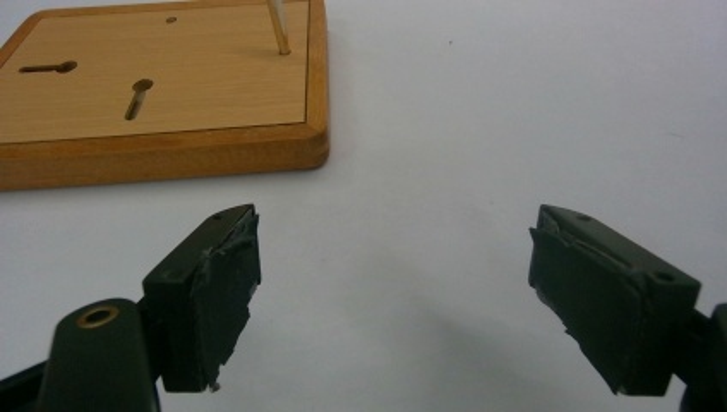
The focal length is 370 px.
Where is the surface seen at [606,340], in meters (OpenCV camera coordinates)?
(0.046, 0.025, 0.070)

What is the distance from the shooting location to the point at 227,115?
0.162 meters

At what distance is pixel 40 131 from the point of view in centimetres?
16.0

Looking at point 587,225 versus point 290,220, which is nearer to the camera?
point 587,225

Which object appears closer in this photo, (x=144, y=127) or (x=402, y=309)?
(x=402, y=309)

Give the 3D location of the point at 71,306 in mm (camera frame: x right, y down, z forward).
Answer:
(-108, 37, 136)

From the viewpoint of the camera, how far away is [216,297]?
0.235 feet

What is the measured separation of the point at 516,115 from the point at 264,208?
0.131m

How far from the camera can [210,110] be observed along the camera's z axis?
0.164 meters

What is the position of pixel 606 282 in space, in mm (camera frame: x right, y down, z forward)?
(45, 14, 69)

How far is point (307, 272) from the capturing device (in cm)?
14.2

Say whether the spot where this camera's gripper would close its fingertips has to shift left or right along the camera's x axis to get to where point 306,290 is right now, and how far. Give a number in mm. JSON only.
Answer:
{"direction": "left", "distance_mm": 30}

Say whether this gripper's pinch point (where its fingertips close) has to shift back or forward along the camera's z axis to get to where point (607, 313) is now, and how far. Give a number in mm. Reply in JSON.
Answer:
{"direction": "back", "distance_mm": 44}

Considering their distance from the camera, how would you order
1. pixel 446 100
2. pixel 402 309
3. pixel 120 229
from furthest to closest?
pixel 446 100, pixel 120 229, pixel 402 309

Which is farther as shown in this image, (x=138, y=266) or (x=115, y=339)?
(x=138, y=266)

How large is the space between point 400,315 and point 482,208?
0.190 feet

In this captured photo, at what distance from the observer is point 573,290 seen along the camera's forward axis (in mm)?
77

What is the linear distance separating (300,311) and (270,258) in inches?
1.00

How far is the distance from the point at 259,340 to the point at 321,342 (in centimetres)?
2.1

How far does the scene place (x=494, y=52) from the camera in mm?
217

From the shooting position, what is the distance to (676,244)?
144 millimetres

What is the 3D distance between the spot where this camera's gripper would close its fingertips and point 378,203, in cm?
4.7

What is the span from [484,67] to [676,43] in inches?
4.68

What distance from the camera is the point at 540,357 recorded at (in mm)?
122

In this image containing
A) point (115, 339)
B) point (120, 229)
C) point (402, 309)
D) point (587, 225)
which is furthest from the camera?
point (120, 229)

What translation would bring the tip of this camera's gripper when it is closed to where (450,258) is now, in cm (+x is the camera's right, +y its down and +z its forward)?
(2.5, 1.4, 3.1)

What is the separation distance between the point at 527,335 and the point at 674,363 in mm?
65
